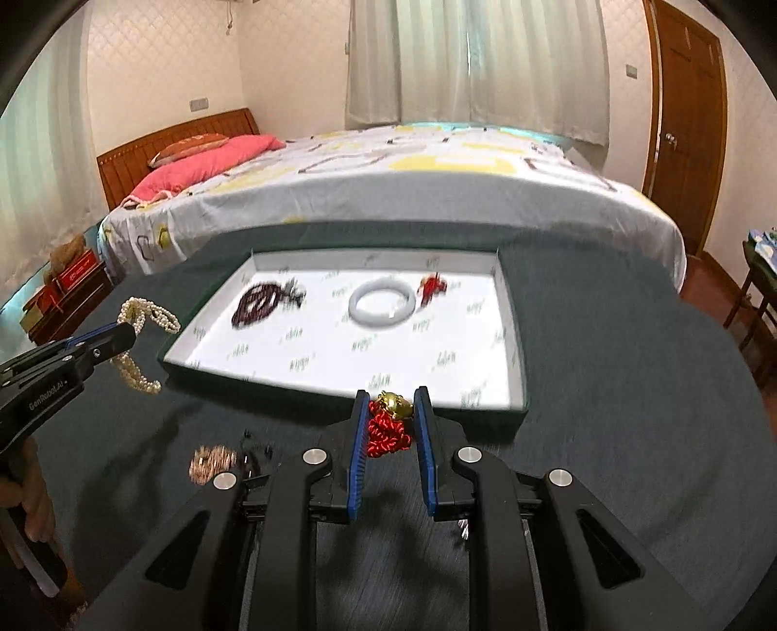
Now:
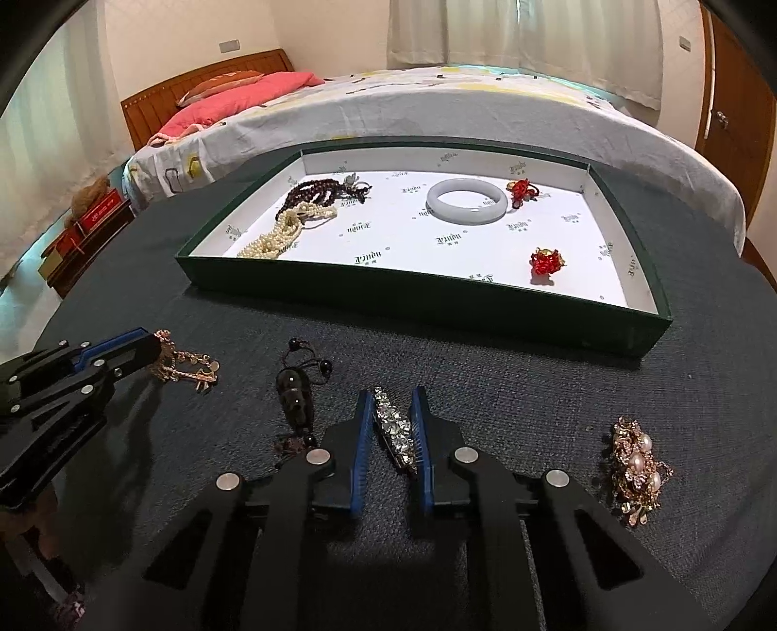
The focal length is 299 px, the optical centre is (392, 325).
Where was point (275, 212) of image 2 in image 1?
[231, 314]
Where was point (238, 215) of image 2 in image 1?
[203, 317]
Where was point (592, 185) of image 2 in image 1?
[499, 270]
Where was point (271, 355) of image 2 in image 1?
[232, 440]
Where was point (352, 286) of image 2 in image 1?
[281, 396]
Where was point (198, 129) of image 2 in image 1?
[167, 196]
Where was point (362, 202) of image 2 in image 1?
[299, 307]
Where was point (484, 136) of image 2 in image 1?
[419, 216]
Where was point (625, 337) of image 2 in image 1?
[488, 423]
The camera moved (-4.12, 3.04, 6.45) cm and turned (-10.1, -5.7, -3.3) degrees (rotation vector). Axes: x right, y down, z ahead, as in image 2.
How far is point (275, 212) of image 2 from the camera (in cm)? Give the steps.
Same point in image 1: (231, 314)
Lens distortion: too large to triangulate
Estimated depth ≈ 27.0 cm
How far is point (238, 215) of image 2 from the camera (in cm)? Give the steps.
Same point in image 1: (203, 317)
Lens distortion: too large to triangulate
Estimated depth ≈ 24.2 cm
